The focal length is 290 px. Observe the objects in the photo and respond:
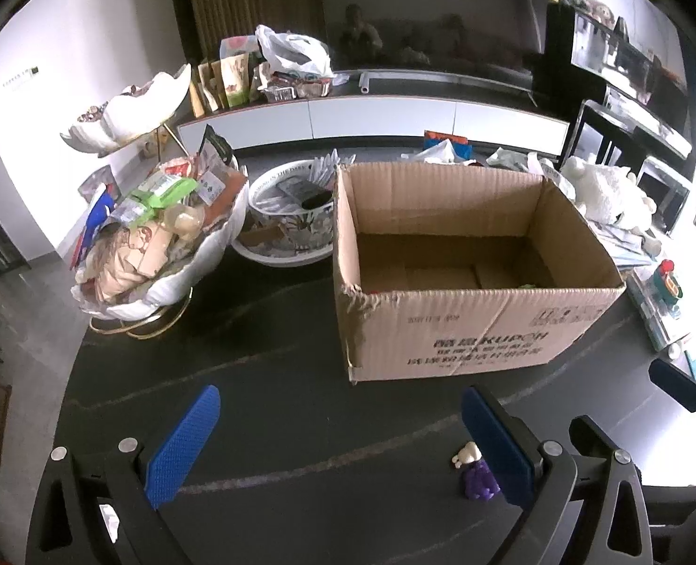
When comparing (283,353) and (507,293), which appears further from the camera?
(283,353)

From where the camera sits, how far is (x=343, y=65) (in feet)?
3.926

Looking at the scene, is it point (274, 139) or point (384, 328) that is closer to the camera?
point (384, 328)

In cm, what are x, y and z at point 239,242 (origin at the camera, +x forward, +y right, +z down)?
(39.5, -15.5, -5.9)

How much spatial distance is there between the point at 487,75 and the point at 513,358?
1667 mm

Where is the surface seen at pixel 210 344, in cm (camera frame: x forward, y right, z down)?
(31.3, -16.4, 7.3)

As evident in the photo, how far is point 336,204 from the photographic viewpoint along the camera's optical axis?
0.699 ft

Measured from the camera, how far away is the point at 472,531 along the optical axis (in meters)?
0.171

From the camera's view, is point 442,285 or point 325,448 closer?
point 325,448

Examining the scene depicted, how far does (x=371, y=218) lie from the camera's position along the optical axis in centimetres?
28.0

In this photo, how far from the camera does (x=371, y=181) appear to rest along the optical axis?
0.842 feet

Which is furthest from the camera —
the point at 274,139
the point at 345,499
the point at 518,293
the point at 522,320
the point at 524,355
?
the point at 274,139

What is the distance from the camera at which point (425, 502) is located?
0.197m

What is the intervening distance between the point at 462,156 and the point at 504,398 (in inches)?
13.03

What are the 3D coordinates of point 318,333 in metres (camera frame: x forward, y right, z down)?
(0.317, -0.033, 0.057)

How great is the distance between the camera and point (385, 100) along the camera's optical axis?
107.9cm

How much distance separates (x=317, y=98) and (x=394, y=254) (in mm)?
1095

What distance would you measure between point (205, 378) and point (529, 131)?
1.609m

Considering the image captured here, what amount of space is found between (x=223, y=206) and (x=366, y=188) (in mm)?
153

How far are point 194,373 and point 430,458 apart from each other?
0.269 metres

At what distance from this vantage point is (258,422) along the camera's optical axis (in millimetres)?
254

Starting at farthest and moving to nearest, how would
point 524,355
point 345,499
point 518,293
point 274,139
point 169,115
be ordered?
point 274,139 > point 169,115 > point 524,355 > point 345,499 > point 518,293

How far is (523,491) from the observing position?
0.053 metres
